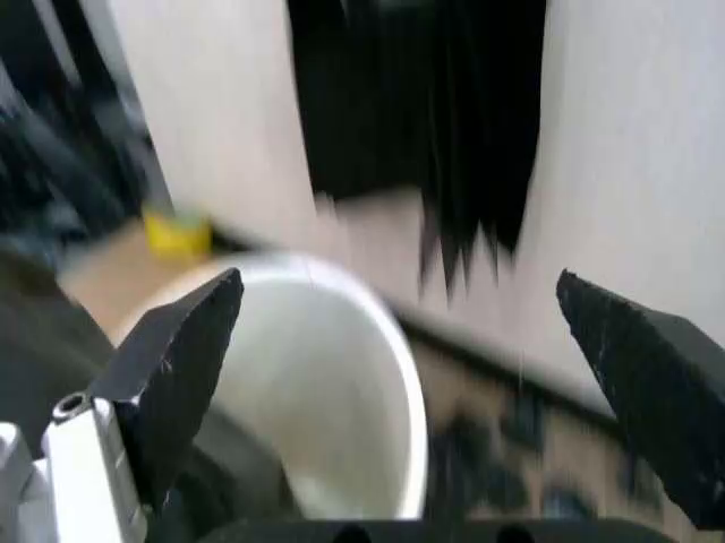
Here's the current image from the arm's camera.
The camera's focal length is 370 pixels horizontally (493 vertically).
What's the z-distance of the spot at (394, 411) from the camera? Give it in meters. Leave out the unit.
0.30
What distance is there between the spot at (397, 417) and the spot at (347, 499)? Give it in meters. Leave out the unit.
0.17
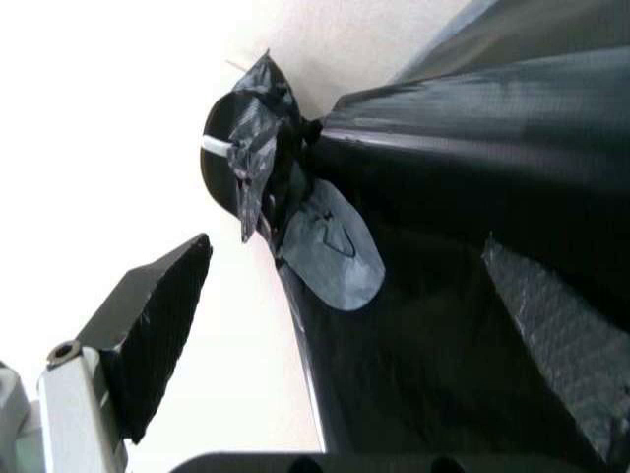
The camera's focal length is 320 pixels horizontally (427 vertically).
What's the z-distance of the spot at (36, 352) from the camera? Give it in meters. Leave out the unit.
0.47
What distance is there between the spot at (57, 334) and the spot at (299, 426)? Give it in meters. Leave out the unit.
0.35
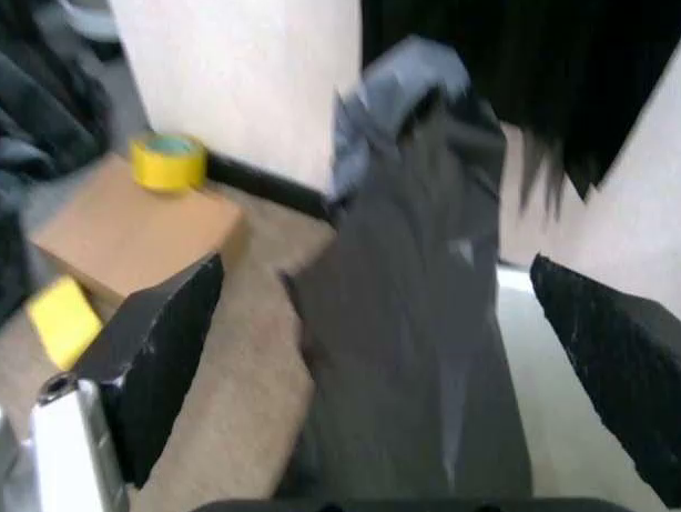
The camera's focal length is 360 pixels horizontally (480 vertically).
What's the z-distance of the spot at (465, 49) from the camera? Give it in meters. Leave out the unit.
0.36
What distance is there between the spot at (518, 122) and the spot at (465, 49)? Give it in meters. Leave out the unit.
0.08
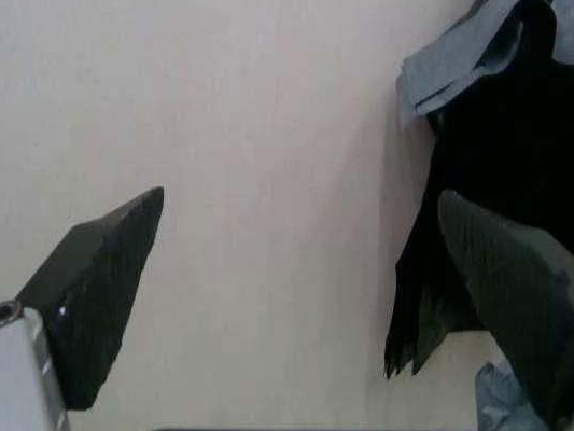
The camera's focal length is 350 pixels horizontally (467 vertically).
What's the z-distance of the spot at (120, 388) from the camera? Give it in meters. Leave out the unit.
0.45
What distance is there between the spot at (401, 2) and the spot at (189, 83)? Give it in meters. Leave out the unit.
0.24
